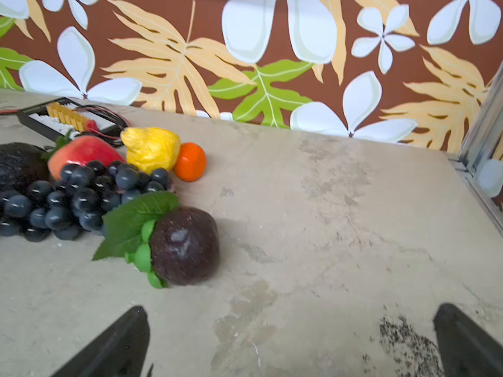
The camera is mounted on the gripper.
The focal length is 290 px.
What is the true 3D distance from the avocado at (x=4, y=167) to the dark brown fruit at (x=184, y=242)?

About 0.20 meters, straight-line.

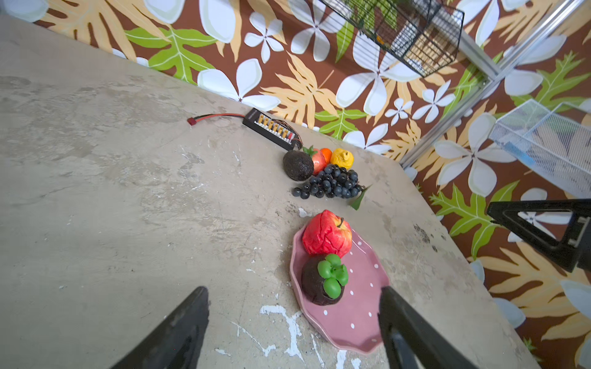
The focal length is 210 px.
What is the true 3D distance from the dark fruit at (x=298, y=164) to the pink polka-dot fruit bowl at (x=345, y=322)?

About 0.26 meters, straight-line.

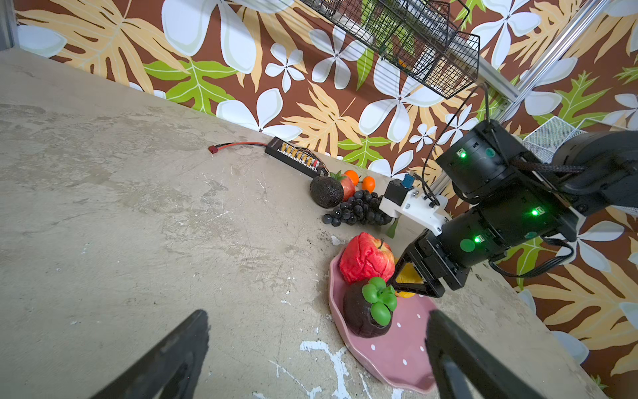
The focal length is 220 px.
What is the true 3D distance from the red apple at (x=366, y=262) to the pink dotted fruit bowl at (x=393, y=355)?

About 0.11 meters, straight-line.

